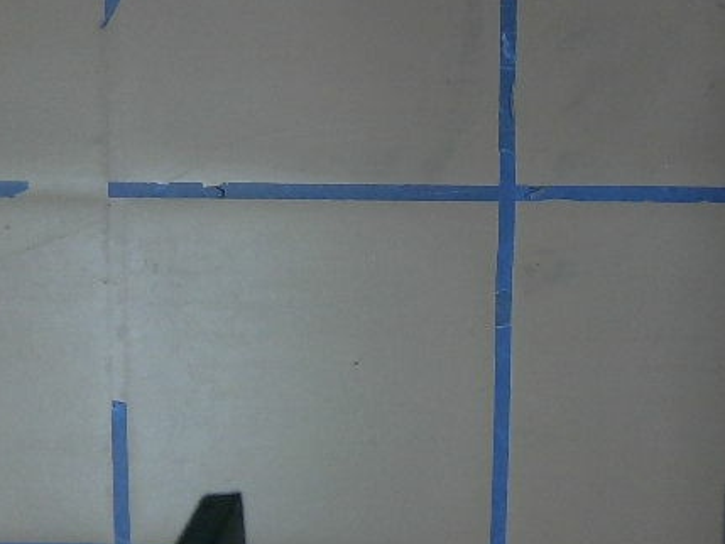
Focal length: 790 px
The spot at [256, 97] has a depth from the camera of 0.486 m.
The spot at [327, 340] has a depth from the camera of 0.506 m.
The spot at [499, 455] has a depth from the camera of 0.507 m.
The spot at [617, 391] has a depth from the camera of 0.494 m.
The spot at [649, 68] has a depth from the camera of 0.461 m.
